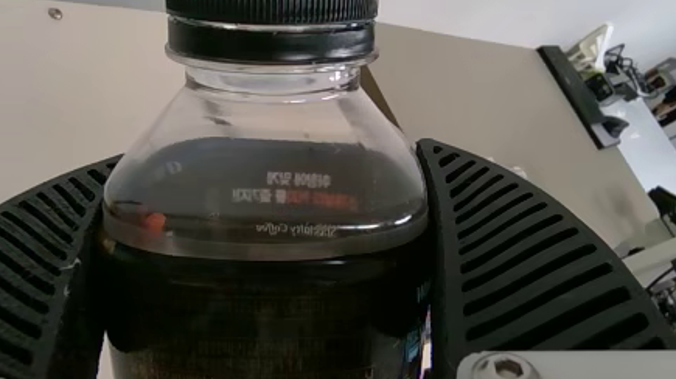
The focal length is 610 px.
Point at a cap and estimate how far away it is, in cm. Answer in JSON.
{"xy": [285, 6], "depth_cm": 9.6}
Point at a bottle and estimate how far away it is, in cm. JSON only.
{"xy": [261, 271], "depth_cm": 9.0}
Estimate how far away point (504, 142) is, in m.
1.245
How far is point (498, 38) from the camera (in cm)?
142.5
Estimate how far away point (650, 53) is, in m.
2.125
